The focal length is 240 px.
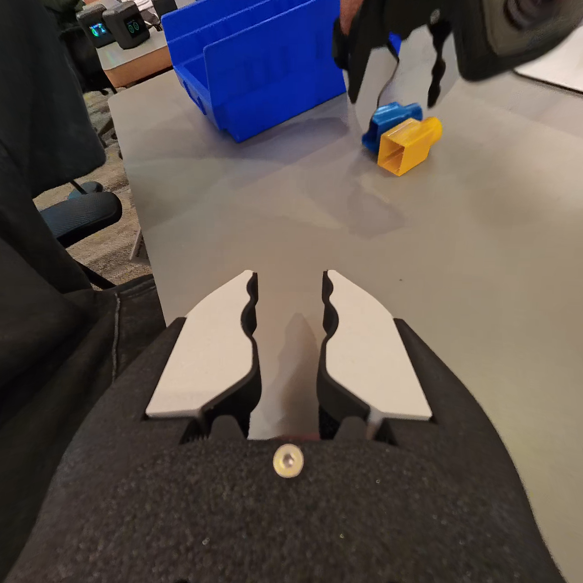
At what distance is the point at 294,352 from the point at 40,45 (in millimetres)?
347

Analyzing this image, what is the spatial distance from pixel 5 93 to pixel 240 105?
211mm

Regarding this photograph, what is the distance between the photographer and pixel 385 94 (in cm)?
33.5

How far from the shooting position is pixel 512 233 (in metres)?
0.195

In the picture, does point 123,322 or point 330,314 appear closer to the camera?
point 330,314

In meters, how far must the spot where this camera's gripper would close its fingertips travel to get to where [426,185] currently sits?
0.187

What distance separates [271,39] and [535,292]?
344 mm

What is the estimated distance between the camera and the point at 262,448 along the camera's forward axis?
51mm

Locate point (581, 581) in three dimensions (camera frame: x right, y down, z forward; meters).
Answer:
(0.125, 0.125, 0.105)

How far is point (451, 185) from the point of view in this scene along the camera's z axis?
231mm

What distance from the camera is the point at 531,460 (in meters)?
0.127

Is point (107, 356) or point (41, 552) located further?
point (107, 356)

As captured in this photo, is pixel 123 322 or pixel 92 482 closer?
pixel 92 482

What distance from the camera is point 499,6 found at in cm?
10.0

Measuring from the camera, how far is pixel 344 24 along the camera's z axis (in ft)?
0.600

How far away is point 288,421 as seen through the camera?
0.157 metres

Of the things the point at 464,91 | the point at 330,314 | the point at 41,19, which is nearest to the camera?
the point at 330,314

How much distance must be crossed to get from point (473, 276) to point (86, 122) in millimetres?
424

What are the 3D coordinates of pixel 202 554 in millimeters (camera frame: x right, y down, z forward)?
(-14, 41, 38)

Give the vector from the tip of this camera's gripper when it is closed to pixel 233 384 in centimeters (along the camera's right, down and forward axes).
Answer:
(-1.5, 3.6, -7.5)

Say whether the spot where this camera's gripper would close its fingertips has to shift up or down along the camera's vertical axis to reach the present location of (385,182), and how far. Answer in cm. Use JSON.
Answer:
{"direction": "up", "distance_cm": 10.2}

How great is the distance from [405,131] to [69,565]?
313 millimetres

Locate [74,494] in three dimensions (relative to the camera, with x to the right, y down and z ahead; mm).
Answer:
(-42, 39, 47)

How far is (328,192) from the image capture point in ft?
0.846

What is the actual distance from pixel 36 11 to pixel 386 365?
38.2 cm

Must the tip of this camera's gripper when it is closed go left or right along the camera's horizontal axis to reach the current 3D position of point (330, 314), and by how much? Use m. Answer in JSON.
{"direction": "right", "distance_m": 0.017}

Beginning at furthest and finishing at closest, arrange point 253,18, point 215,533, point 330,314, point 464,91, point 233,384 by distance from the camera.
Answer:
point 253,18 > point 464,91 > point 330,314 > point 233,384 > point 215,533
